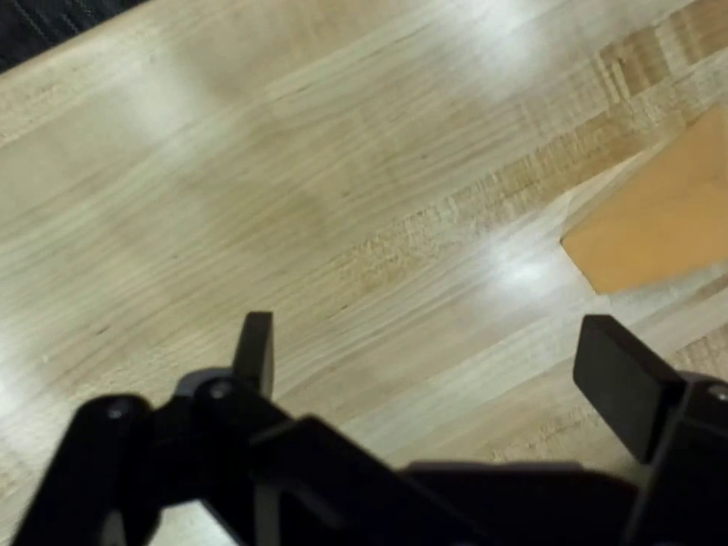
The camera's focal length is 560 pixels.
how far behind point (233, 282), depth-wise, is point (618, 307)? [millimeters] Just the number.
45
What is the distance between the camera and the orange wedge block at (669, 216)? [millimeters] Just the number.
260
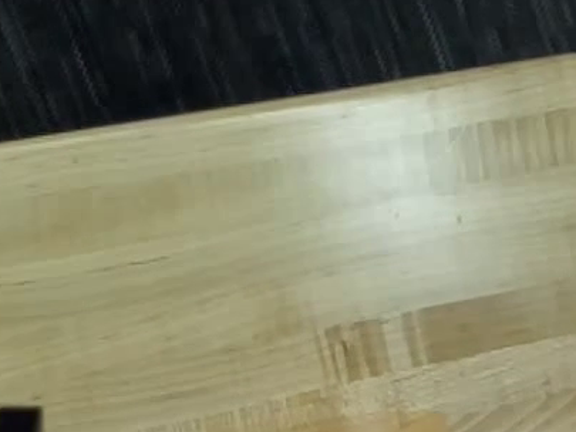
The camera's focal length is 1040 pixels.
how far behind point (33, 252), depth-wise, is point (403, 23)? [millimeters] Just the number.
1121
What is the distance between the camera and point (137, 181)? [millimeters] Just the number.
468
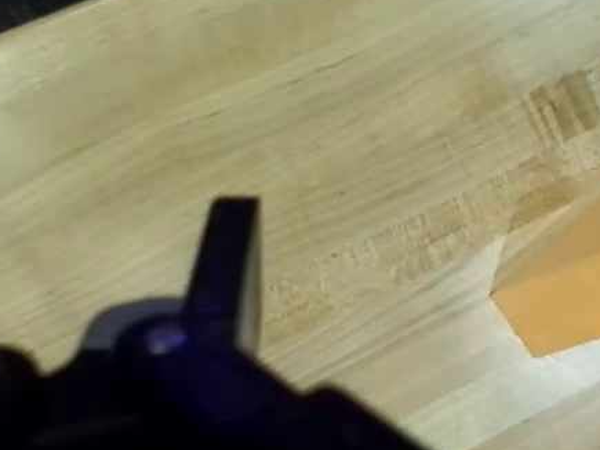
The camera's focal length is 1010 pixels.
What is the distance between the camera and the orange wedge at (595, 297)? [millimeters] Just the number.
429
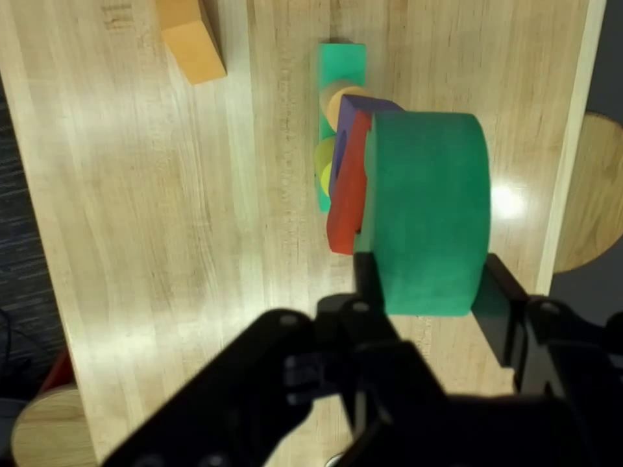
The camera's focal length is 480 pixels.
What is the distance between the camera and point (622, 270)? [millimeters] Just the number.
1254
